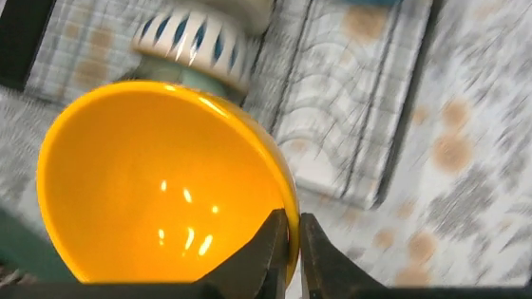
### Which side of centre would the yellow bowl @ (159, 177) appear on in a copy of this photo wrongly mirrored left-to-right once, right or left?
right

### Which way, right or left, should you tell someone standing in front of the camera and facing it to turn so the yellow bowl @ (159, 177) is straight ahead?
right

